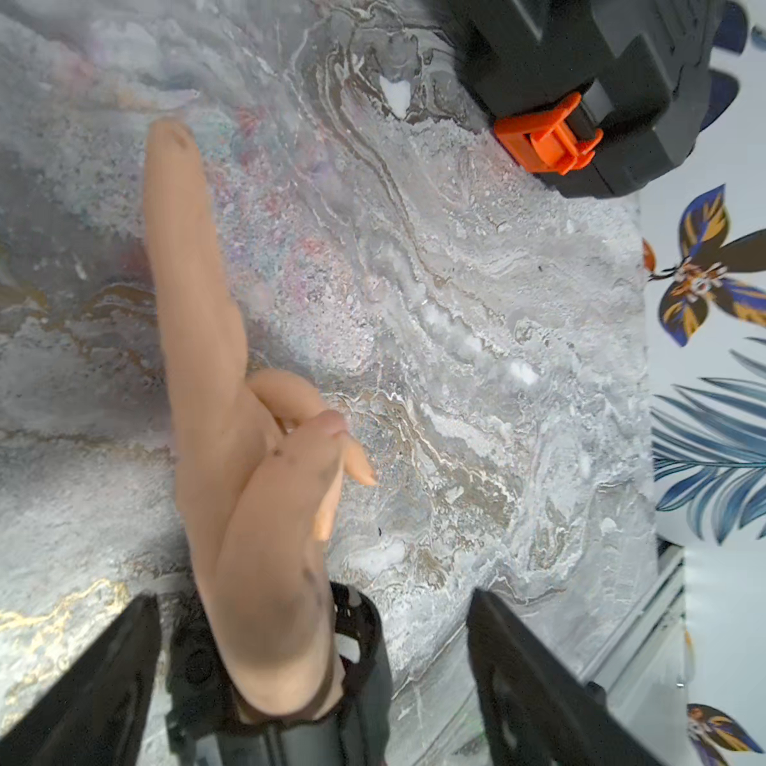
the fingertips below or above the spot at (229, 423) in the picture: Below.
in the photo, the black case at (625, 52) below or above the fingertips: Above.
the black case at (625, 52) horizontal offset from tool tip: Right by 15.1cm.
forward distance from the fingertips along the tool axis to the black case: 19.7cm.
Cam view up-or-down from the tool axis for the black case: Up.
